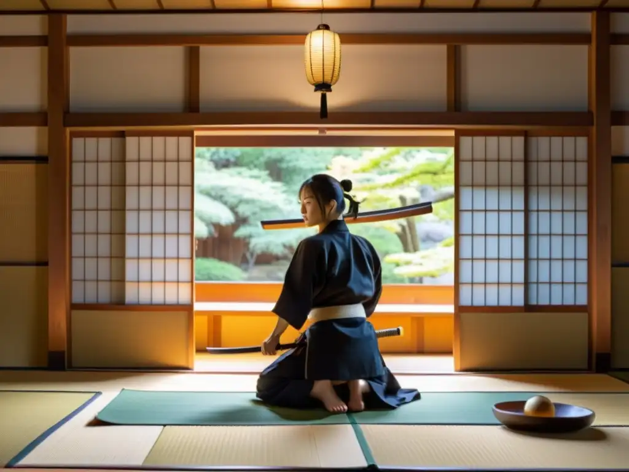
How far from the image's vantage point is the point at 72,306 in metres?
5.65

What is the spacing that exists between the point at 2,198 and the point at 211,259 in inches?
210

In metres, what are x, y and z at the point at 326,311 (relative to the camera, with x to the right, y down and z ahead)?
(0.06, 0.41, 4.14)

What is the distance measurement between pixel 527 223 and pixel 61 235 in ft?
11.2

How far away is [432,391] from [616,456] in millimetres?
1566

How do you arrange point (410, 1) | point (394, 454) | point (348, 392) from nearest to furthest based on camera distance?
point (394, 454), point (348, 392), point (410, 1)

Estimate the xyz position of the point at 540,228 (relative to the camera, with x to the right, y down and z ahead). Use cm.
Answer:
(167, -5, 566)

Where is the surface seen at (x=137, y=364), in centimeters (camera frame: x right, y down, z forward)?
(-129, 94, 559)

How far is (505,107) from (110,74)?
2.91 meters

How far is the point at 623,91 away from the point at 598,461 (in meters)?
3.38

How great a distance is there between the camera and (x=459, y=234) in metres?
5.65

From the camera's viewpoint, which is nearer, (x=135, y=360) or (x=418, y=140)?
(x=135, y=360)

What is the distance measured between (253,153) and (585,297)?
639cm

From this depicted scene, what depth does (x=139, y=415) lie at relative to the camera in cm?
392

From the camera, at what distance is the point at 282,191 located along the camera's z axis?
11023 mm

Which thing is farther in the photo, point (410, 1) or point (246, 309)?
point (246, 309)

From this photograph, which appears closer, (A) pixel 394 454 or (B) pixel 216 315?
(A) pixel 394 454

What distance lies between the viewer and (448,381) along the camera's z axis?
16.9ft

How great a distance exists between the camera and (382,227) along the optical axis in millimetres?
10953

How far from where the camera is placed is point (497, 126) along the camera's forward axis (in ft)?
18.3

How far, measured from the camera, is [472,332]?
220 inches

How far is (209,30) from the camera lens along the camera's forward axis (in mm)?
5574

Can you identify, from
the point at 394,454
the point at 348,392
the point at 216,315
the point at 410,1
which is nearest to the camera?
the point at 394,454
